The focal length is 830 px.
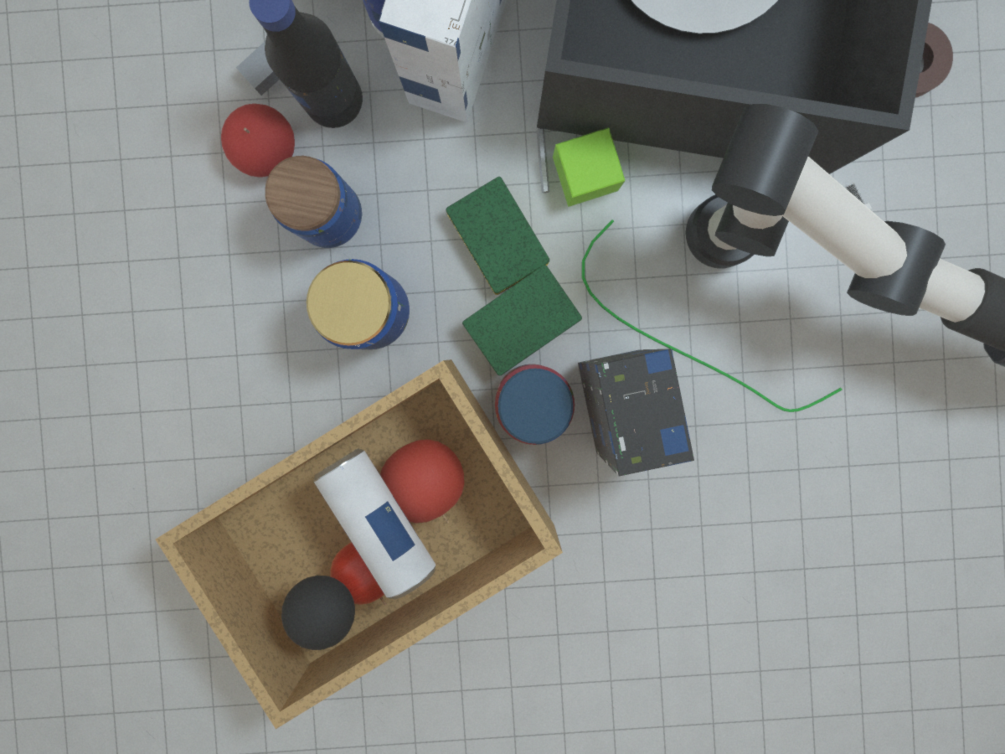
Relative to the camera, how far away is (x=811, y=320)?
33.48 inches

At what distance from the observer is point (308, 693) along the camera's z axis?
0.743 metres

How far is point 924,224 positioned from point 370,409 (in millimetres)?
587

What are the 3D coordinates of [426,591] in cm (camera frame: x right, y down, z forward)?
(-7.8, 22.0, 85.5)

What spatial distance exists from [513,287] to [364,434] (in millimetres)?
214

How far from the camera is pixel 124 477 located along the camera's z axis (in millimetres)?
855

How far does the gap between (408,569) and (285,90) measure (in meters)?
0.492

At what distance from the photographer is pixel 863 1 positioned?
79.6cm

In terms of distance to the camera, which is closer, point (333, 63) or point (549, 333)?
point (333, 63)

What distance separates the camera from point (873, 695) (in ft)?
2.825

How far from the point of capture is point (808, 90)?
2.759ft

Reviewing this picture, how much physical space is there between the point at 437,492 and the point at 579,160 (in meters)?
0.341

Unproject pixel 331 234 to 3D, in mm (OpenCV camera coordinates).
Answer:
(-160, -133, 779)

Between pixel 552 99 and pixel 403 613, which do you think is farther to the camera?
pixel 403 613

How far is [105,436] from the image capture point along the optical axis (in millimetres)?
854

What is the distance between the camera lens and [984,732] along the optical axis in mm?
862

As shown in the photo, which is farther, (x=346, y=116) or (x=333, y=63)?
(x=346, y=116)
